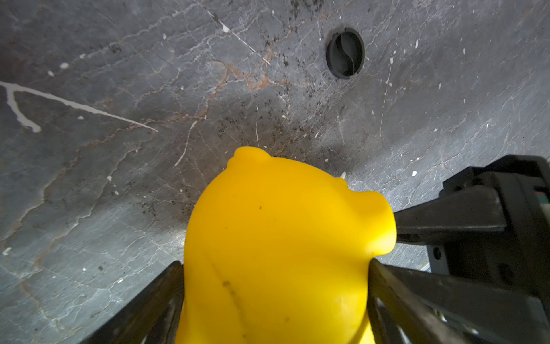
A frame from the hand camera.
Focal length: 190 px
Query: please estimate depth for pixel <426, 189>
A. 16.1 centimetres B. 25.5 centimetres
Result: B. 25.5 centimetres
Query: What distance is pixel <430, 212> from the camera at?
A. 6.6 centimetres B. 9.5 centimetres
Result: B. 9.5 centimetres
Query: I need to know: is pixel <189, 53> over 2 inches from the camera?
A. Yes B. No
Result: A. Yes
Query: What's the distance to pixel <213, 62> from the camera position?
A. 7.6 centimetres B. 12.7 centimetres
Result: B. 12.7 centimetres
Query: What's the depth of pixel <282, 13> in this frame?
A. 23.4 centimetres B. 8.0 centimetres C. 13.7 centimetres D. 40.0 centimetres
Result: C. 13.7 centimetres
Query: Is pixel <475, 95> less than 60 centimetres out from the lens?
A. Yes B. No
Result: A. Yes
